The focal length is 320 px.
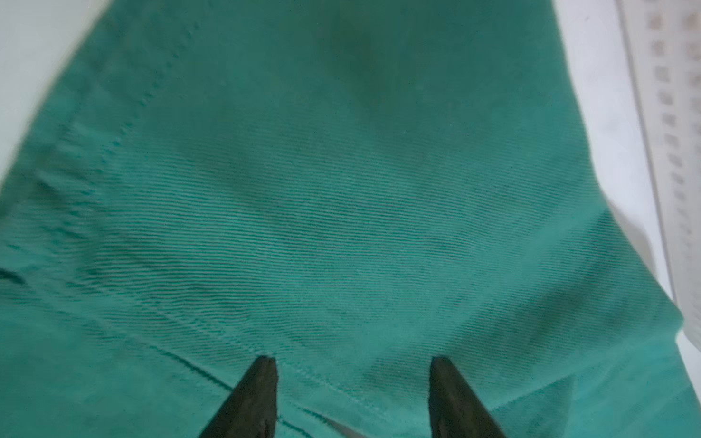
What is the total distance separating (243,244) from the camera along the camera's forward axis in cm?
12.5

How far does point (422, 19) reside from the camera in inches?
4.40

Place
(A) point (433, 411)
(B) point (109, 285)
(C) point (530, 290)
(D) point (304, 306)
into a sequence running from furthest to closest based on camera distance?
(C) point (530, 290), (D) point (304, 306), (B) point (109, 285), (A) point (433, 411)

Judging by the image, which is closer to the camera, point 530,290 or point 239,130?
point 239,130

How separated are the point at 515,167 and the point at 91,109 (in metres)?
0.161

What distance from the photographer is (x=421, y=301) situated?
15.4 cm

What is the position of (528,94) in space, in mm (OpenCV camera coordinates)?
(77, -50, 133)

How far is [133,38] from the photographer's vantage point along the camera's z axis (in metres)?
0.094

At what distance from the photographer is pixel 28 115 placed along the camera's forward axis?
0.316 ft

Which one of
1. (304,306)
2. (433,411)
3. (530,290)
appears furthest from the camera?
(530,290)

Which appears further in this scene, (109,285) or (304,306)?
(304,306)

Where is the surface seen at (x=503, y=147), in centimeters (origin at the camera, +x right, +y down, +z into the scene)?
(6.7, -3.0, 13.7)

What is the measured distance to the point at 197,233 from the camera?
4.70 inches

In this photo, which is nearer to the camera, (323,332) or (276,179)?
(276,179)

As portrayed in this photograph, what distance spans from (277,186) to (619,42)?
0.165 meters

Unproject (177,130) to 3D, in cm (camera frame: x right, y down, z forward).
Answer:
(-5.8, -2.8, 10.6)

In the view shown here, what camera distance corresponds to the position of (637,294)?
164mm

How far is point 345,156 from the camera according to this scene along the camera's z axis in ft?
0.405

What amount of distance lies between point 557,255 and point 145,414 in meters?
0.202

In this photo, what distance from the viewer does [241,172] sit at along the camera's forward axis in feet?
0.380

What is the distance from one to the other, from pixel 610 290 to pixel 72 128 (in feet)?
0.777

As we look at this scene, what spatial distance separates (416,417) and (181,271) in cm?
14.5
